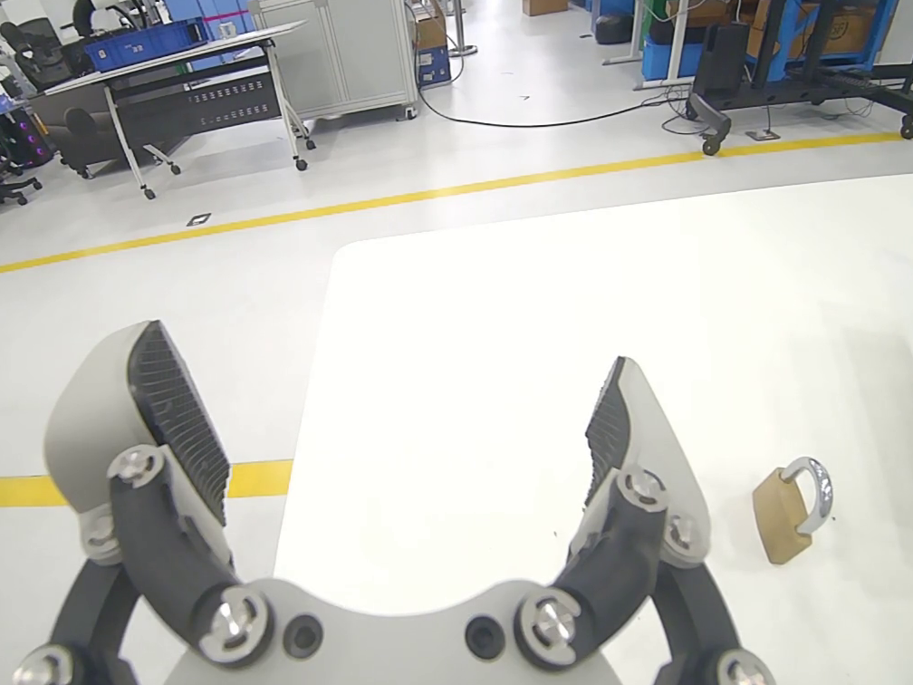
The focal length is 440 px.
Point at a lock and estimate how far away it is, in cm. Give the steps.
Location: (785, 525)
Edge pixels: (783, 468), (807, 546)
Size in pixels = sqrt((807 - 783)^2 + (546 - 468)^2) = 82 px
Actual size: about 4.3 cm
Distance from the camera = focal length * actual size / size in pixels = 440 * 4.3 / 82 = 23.1 cm
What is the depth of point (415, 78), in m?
2.956
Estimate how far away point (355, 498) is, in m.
0.307
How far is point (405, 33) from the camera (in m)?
2.700
